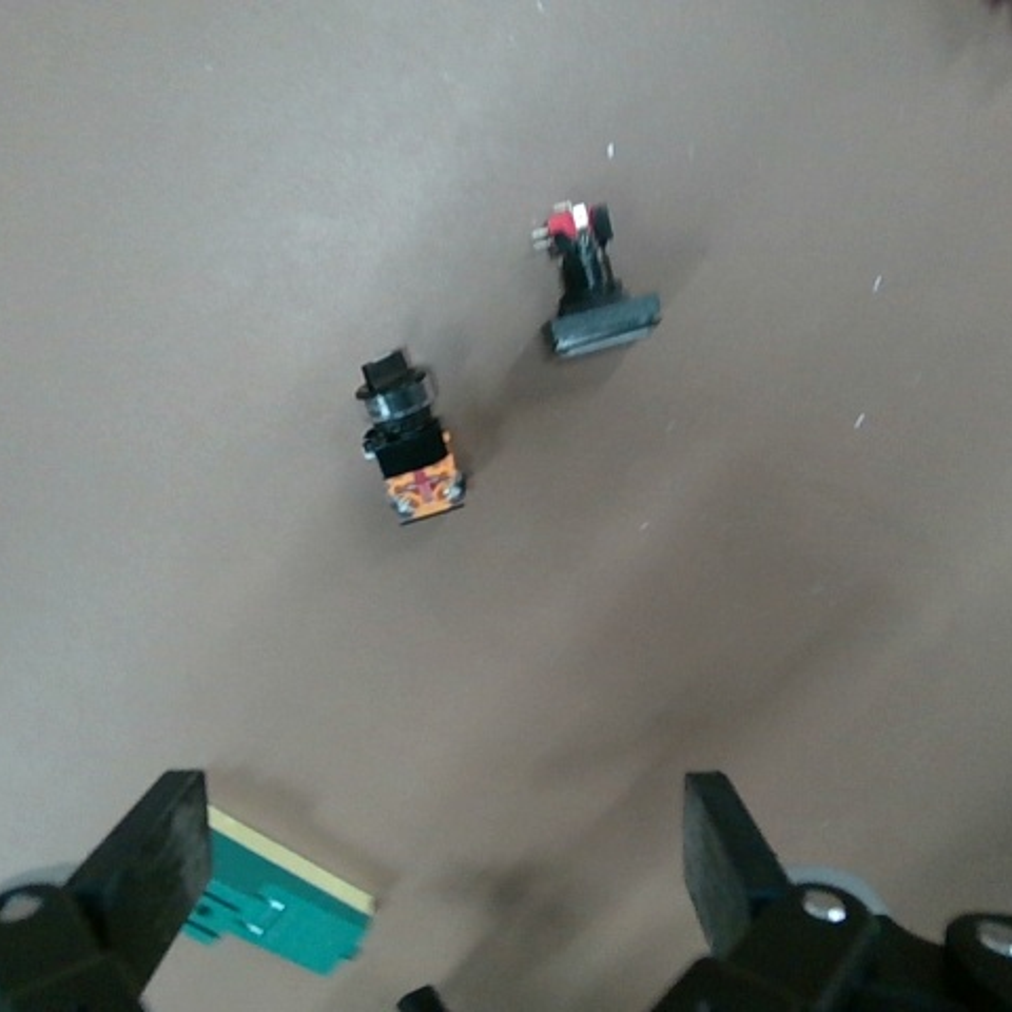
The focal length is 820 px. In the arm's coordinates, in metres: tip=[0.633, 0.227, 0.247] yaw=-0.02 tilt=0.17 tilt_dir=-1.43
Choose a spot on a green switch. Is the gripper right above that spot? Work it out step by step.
Green switch: at (281, 905)
Where the gripper would land: (446, 495)
Gap right in the picture ≈ -0.097 m
Gap up in the picture ≈ -0.236 m
Picture right, in the arm's axes = (cos(yaw), sin(yaw)) = (cos(-0.02), sin(-0.02)) = (1.000, -0.020)
Picture up, in the arm's axes = (-sin(yaw), cos(yaw)) = (0.020, 1.000)
Move = gap right * picture right + gap up * picture up = -0.097 * (1.000, -0.020) + (-0.236) * (0.020, 1.000) = (-0.102, -0.234) m
Target = tip + move = (0.633, 0.227) + (-0.102, -0.234) = (0.531, -0.007) m
Length of the move = sqrt((-0.102)^2 + (-0.234)^2) = 0.255 m
Lined up (within 0.02 m)? 0.255 >= 0.02, so no
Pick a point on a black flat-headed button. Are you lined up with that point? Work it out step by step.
Black flat-headed button: at (587, 285)
Where the gripper would land: (446, 495)
Gap right in the picture ≈ 0.064 m
Gap up in the picture ≈ 0.095 m
Picture right, in the arm's axes = (cos(yaw), sin(yaw)) = (cos(-0.02), sin(-0.02)) = (1.000, -0.020)
Picture up, in the arm's axes = (-sin(yaw), cos(yaw)) = (0.020, 1.000)
Move = gap right * picture right + gap up * picture up = 0.064 * (1.000, -0.020) + 0.095 * (0.020, 1.000) = (0.066, 0.094) m
Target = tip + move = (0.633, 0.227) + (0.066, 0.094) = (0.699, 0.321) m
Length of the move = sqrt(0.066^2 + 0.094^2) = 0.115 m
Lined up (within 0.02 m)? 0.115 >= 0.02, so no
